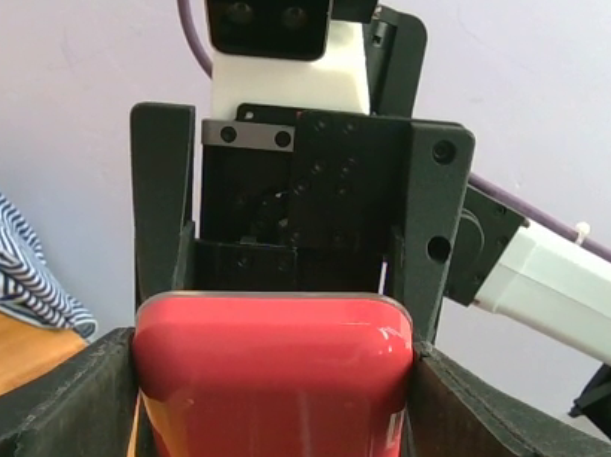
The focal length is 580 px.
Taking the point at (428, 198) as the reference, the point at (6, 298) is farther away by 35.4 centimeters.
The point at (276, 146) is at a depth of 21.3 centimeters.
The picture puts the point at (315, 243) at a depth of 21.7 centimeters.
